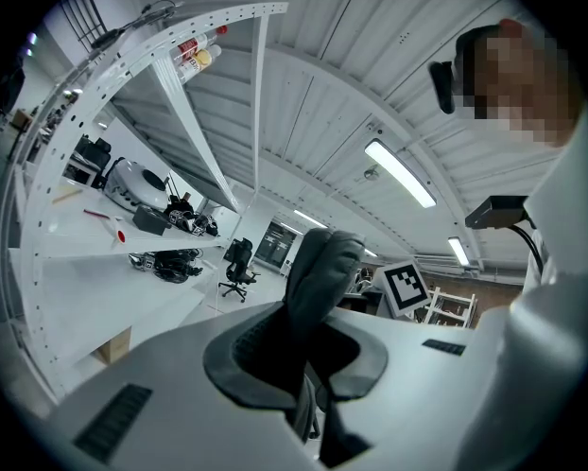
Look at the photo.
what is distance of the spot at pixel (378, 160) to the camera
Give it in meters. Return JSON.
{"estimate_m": 1.40}
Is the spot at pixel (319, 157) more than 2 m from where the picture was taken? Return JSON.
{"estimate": true}
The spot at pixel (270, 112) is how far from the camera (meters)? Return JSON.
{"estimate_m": 1.73}
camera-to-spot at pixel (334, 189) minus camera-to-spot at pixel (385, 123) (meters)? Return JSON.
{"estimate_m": 2.12}
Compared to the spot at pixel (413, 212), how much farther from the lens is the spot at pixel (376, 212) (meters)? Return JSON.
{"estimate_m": 0.79}
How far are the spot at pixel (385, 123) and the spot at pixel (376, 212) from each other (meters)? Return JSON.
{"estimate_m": 2.49}
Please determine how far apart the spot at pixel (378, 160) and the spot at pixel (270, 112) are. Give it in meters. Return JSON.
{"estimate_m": 1.69}
